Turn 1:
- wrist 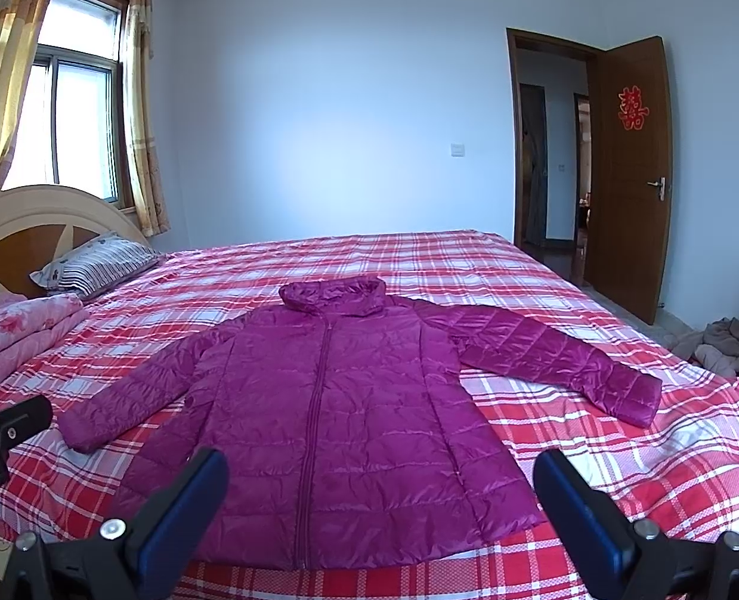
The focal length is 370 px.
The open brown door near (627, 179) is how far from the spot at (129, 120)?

3.14 metres

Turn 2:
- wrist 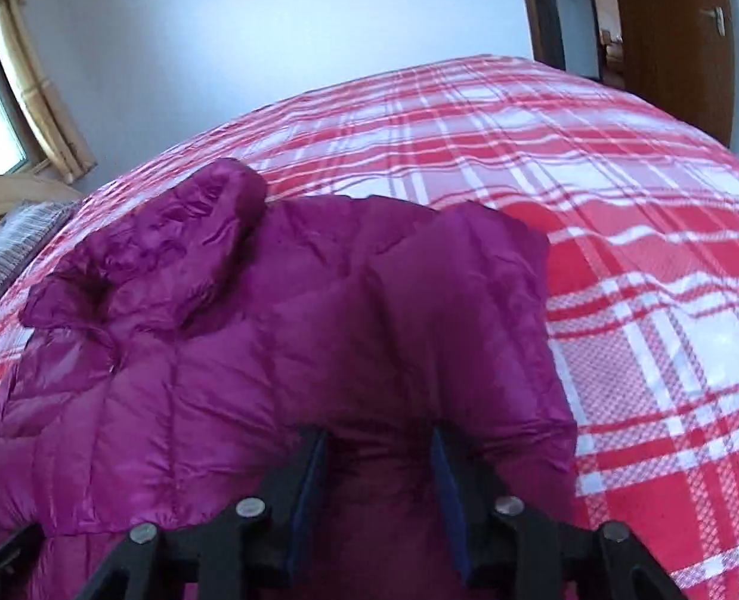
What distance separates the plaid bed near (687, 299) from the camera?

0.12 metres

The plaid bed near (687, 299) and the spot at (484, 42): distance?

2.02 metres

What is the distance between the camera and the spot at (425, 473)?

0.10 metres

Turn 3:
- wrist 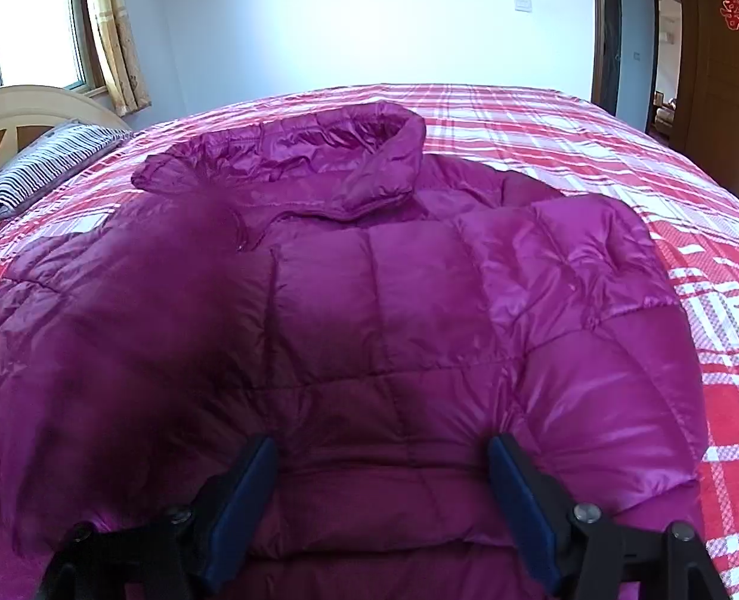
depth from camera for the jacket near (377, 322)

0.14 metres

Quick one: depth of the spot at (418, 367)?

0.12 metres

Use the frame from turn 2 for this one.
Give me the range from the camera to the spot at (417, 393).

0.11 metres

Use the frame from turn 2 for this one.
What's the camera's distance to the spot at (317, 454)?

0.09 metres

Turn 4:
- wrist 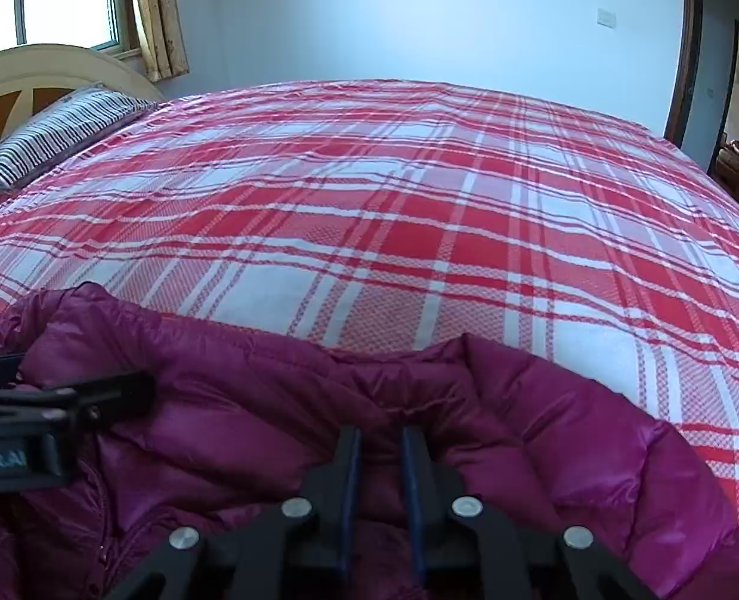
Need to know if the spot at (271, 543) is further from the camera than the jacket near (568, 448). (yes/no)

no

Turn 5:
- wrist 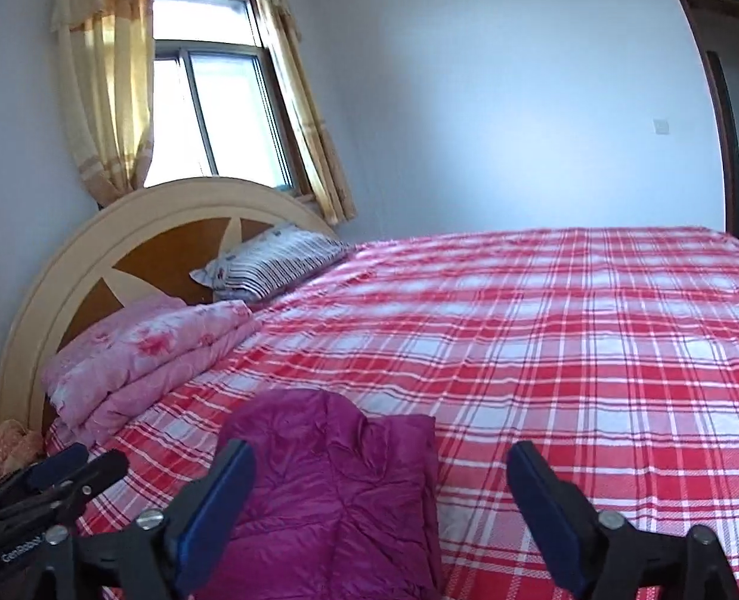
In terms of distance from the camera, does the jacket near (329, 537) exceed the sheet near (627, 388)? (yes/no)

no

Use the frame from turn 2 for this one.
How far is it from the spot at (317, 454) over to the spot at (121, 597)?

0.06 metres

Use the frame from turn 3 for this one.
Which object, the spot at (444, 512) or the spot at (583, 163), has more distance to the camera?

the spot at (583, 163)

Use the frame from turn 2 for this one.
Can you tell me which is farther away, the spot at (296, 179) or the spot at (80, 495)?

the spot at (296, 179)

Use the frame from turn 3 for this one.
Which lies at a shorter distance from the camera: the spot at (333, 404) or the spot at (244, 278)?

the spot at (333, 404)

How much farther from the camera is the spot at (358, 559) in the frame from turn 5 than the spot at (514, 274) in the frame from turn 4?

0.03 metres

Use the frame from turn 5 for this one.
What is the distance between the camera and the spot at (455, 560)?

0.24 metres

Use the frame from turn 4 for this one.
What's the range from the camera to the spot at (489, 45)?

1.36 metres

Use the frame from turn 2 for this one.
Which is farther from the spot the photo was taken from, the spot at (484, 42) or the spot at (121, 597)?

the spot at (484, 42)

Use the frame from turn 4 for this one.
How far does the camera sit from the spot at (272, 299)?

0.17 metres

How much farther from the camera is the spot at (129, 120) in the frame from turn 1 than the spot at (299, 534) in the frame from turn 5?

1.34 metres

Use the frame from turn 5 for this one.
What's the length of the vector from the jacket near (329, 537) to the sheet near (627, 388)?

0.39 metres

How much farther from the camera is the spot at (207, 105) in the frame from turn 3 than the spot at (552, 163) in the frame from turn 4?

1.51 metres

